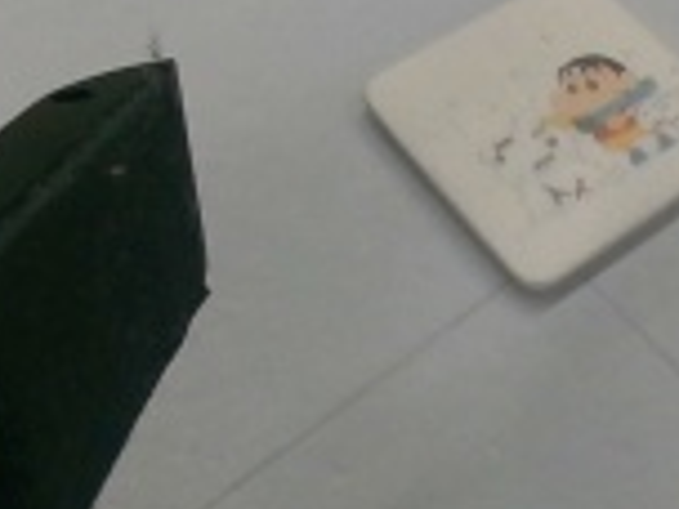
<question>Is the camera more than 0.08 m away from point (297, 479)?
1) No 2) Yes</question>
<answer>2</answer>
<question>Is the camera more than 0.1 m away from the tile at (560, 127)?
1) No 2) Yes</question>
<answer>2</answer>
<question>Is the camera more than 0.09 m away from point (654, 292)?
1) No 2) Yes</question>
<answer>2</answer>
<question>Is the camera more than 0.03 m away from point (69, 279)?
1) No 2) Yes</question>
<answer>2</answer>
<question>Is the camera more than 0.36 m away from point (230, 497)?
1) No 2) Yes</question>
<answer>1</answer>
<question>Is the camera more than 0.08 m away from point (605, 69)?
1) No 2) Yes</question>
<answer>2</answer>
